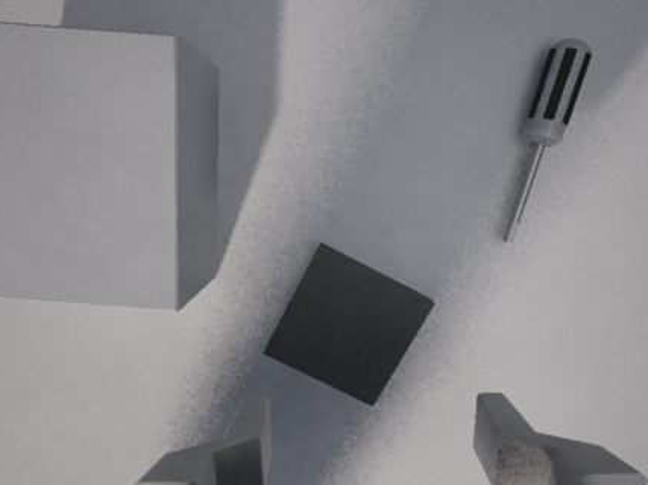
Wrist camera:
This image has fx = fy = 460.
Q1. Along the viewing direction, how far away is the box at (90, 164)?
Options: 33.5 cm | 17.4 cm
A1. 17.4 cm

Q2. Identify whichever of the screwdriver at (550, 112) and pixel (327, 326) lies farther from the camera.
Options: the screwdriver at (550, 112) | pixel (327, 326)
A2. pixel (327, 326)

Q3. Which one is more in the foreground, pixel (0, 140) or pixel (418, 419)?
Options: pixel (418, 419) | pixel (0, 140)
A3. pixel (0, 140)

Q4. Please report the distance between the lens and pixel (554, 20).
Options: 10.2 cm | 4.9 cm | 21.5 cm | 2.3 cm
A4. 21.5 cm

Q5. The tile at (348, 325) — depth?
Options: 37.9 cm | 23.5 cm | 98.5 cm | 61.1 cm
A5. 23.5 cm

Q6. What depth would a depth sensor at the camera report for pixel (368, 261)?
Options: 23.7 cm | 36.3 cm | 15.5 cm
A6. 23.7 cm

